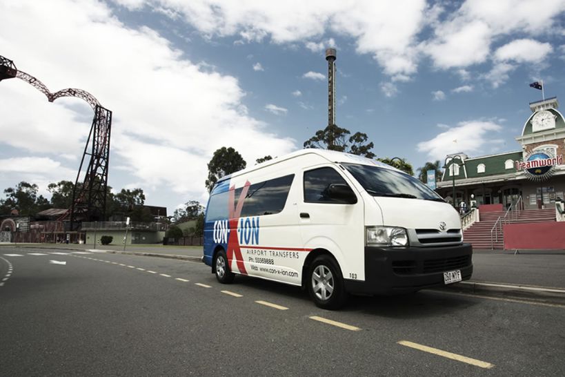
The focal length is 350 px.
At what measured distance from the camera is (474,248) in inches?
808

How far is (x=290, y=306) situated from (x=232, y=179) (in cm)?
397

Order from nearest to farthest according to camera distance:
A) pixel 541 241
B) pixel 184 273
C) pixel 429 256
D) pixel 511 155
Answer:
pixel 429 256
pixel 184 273
pixel 541 241
pixel 511 155

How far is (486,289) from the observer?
19.9 feet

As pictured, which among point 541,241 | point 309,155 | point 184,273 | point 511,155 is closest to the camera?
point 309,155

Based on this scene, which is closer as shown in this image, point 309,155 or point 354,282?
point 354,282

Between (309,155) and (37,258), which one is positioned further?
(37,258)

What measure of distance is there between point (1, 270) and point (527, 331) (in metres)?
15.9

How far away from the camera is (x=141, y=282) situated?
8844 millimetres

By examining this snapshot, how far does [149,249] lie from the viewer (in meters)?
29.8

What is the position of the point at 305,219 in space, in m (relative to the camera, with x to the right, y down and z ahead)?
(0.37, 0.51, 5.67)

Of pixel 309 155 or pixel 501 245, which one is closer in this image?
pixel 309 155

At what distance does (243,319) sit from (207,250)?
4516 mm

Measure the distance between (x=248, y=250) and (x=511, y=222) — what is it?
23287 millimetres

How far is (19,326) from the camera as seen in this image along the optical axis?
184 inches

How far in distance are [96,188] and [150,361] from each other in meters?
65.2

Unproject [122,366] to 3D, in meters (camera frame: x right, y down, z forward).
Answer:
(-1.46, 1.62, 3.19)

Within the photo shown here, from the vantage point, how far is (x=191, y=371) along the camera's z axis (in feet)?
9.96

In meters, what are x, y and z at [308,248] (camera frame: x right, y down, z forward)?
(0.41, 0.95, 5.48)

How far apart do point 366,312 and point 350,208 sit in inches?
58.6

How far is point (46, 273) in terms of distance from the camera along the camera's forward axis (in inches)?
446

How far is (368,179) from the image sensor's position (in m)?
5.29

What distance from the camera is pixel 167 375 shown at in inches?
117
